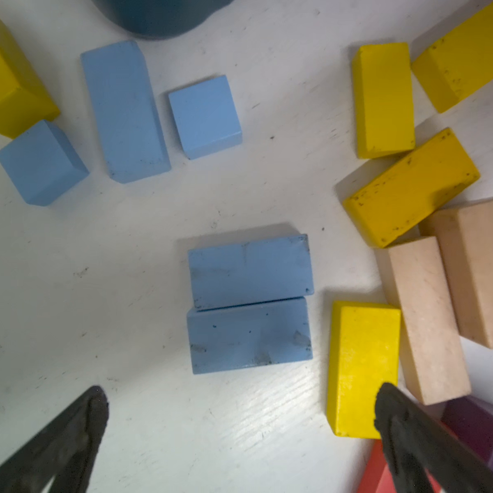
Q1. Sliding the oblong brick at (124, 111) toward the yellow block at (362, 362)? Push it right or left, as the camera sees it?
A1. Right.

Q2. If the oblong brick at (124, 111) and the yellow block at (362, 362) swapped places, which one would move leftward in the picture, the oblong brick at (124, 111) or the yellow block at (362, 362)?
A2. The yellow block.

